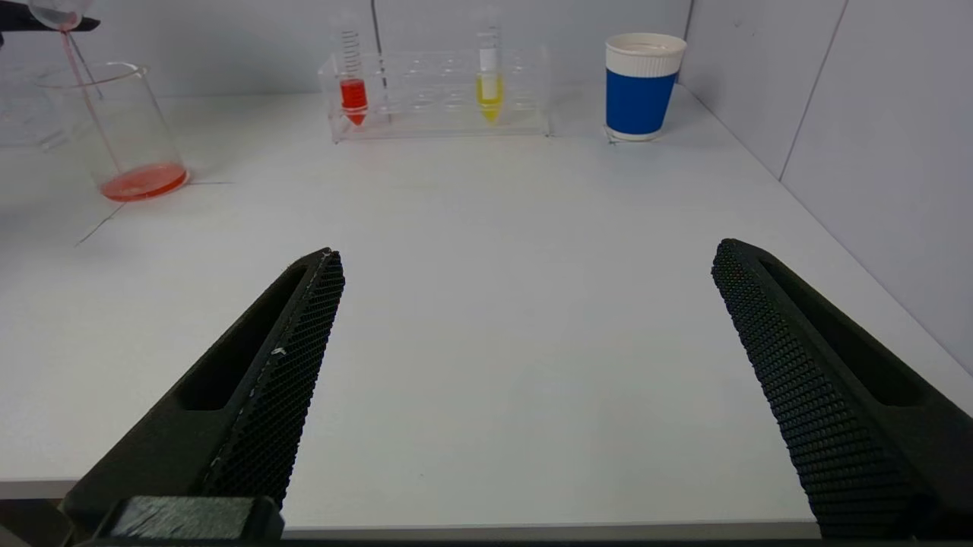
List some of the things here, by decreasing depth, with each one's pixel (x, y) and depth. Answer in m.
1. clear test tube rack: [424, 93]; 0.614 m
2. test tube: [353, 86]; 0.521 m
3. test tube: [489, 84]; 0.507 m
4. blue paper cup: [642, 68]; 0.464 m
5. clear glass beaker: [114, 123]; 0.413 m

